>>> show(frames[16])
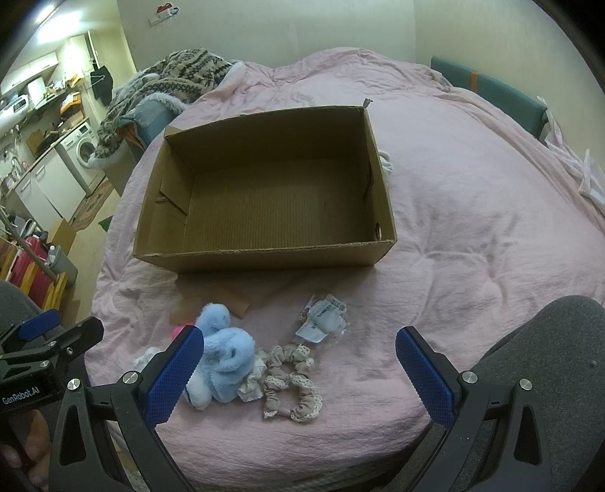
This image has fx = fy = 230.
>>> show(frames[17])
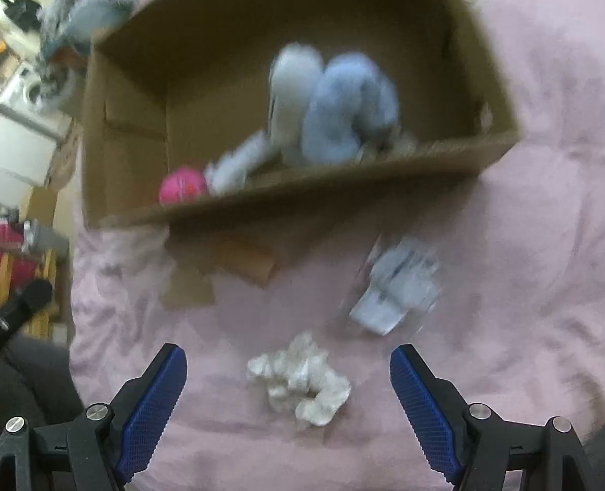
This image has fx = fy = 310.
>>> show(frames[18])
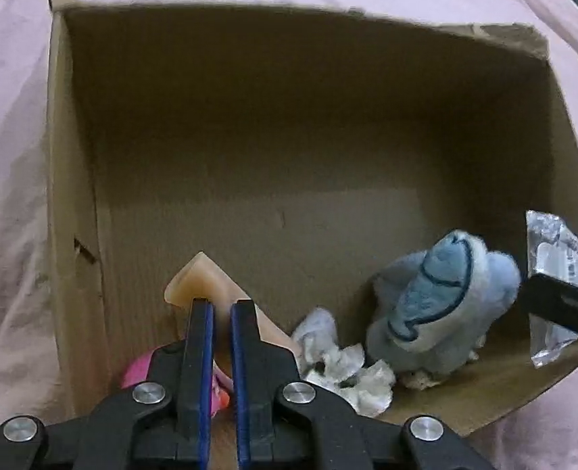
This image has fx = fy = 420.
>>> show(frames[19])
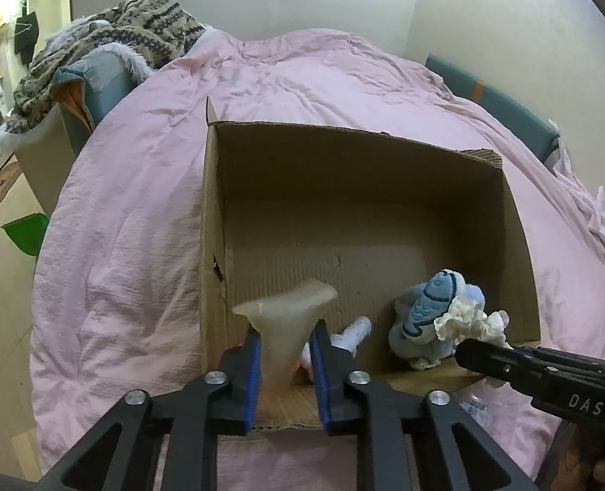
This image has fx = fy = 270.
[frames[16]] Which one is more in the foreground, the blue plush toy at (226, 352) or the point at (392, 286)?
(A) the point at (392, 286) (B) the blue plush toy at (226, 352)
B

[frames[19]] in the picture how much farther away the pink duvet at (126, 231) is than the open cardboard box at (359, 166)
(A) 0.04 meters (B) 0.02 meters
A

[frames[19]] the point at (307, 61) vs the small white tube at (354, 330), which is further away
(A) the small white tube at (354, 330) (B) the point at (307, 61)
B

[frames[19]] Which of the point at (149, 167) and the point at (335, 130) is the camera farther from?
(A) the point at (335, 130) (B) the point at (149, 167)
B

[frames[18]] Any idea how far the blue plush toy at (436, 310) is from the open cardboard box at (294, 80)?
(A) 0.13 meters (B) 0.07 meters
A

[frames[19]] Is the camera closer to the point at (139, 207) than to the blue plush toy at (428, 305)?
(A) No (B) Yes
A

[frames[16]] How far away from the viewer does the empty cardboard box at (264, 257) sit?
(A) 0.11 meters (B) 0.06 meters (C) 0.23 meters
C

